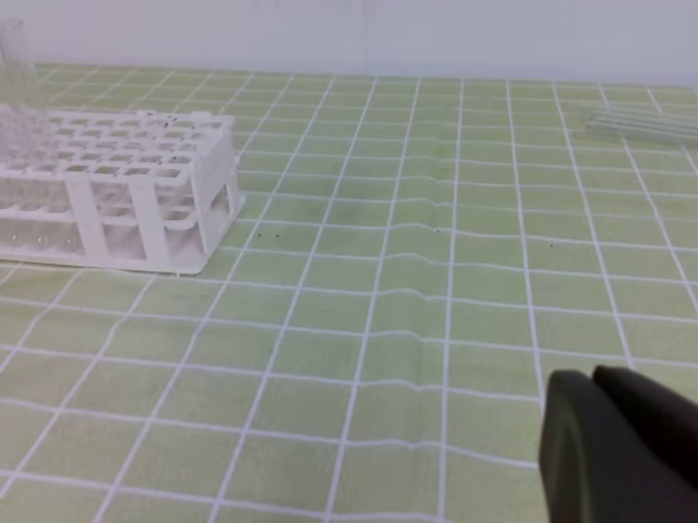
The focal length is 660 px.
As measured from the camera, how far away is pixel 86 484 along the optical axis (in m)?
0.294

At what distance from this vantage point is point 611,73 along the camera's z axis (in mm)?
703

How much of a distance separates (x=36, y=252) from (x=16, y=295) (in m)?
0.042

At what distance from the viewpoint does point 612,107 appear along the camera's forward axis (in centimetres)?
64.2

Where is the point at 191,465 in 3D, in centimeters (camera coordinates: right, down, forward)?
(-6.6, 8.4, 30.1)

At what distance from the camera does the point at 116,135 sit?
449 mm

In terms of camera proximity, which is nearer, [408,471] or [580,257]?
[408,471]

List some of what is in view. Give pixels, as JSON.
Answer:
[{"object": "clear tube", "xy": [12, 71]}]

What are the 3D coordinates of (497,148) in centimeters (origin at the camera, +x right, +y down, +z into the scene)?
(13.8, -11.3, 57.0)

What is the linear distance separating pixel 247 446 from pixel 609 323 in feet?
0.699

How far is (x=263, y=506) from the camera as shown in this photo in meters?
0.282

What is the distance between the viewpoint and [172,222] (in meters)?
0.411

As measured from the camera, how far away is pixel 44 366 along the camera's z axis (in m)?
0.357

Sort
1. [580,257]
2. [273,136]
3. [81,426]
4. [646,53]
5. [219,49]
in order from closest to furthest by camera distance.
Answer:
1. [81,426]
2. [580,257]
3. [273,136]
4. [646,53]
5. [219,49]

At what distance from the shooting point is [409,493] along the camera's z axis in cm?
28.5

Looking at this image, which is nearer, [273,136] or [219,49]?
[273,136]

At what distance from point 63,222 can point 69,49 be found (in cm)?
49.1

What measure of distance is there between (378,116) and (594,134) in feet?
0.642
